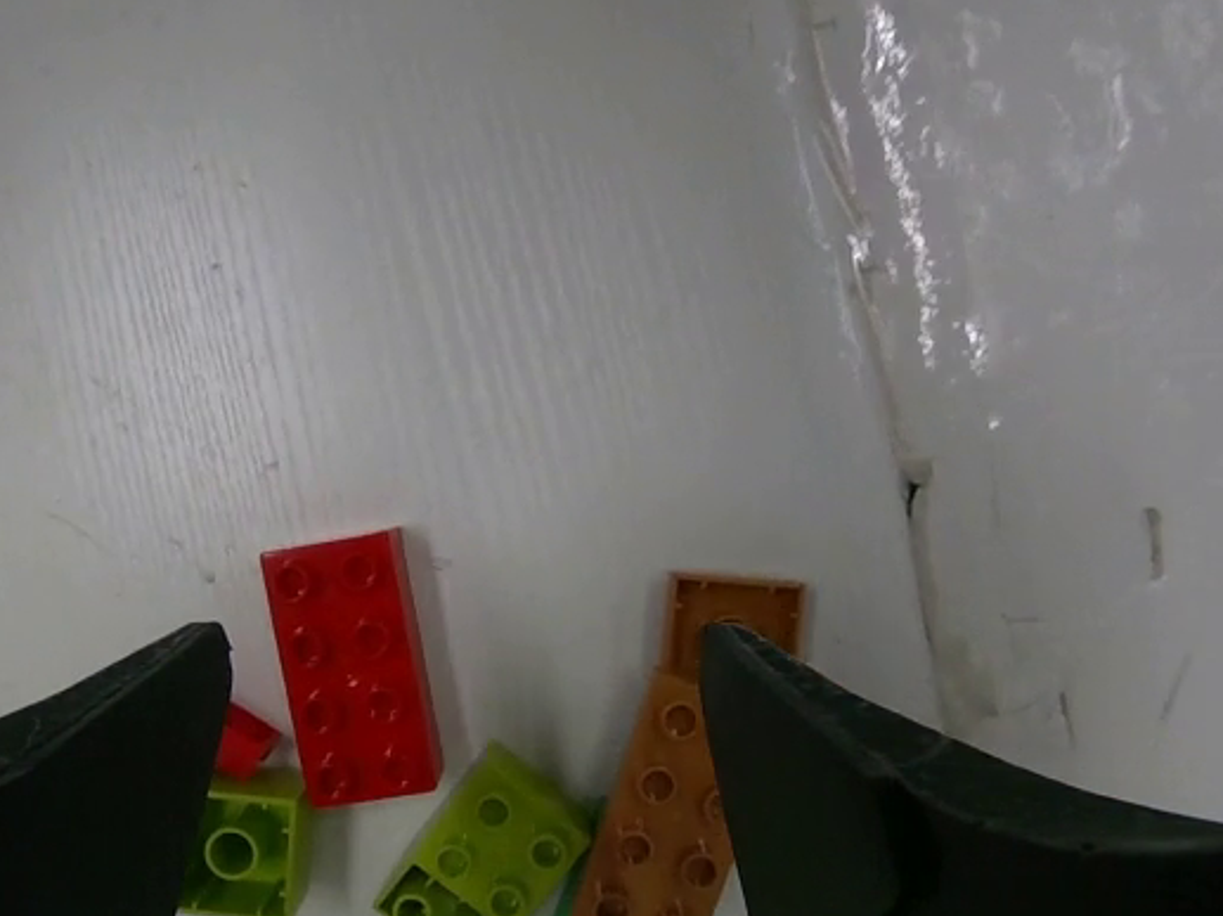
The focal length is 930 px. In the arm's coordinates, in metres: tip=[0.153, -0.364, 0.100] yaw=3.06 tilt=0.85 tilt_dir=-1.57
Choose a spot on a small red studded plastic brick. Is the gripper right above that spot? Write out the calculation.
Small red studded plastic brick: at (337, 595)
Spot straight below the gripper: (502, 591)
Offset right in the picture ≈ -0.037 m
Offset up in the picture ≈ 0.001 m
Picture right, in the arm's axes = (cos(yaw), sin(yaw)) = (cos(3.06), sin(3.06)) = (-0.997, 0.082)
Picture up, in the arm's axes = (-sin(yaw), cos(yaw)) = (-0.082, -0.997)
Move = offset right × picture right + offset up × picture up = -0.037 × (-0.997, 0.082) + 0.001 × (-0.082, -0.997) = (0.037, -0.004) m
New position = tip + move = (0.153, -0.364) + (0.037, -0.004) = (0.190, -0.368) m
Distance to move = √(0.037² + (-0.004)²) = 0.037 m
Lined up (within 0.02 m)? 0.037 ≥ 0.02, so no
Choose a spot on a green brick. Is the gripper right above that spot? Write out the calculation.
Green brick: at (247, 872)
Spot straight below the gripper: (502, 591)
Offset right in the picture ≈ -0.061 m
Offset up in the picture ≈ -0.066 m
Picture right, in the arm's axes = (cos(yaw), sin(yaw)) = (cos(3.06), sin(3.06)) = (-0.997, 0.082)
Picture up, in the arm's axes = (-sin(yaw), cos(yaw)) = (-0.082, -0.997)
Move = offset right × picture right + offset up × picture up = -0.061 × (-0.997, 0.082) + (-0.066) × (-0.082, -0.997) = (0.066, 0.061) m
New position = tip + move = (0.153, -0.364) + (0.066, 0.061) = (0.219, -0.303) m
Distance to move = √(0.066² + 0.061²) = 0.090 m
Lined up (within 0.02 m)? 0.090 ≥ 0.02, so no
